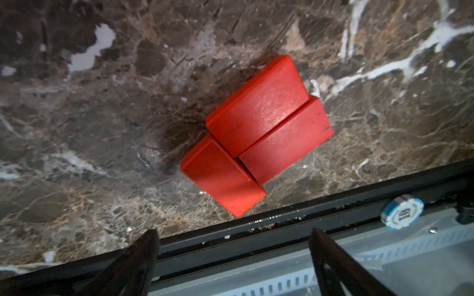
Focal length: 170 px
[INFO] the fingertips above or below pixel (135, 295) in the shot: Above.
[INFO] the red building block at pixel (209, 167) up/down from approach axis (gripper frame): Up: 2.7cm.
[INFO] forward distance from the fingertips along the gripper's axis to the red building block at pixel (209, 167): 2.8cm.
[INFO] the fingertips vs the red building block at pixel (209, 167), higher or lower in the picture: Lower.
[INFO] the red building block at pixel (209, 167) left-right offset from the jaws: Left: 1.5cm.
